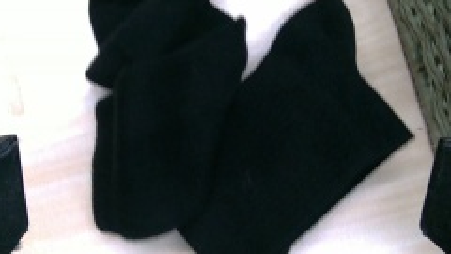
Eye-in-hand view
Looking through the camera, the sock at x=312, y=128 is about 20.1 centimetres away.
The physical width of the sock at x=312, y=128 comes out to 7.3 centimetres.
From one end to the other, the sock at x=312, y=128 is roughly 11.8 centimetres.
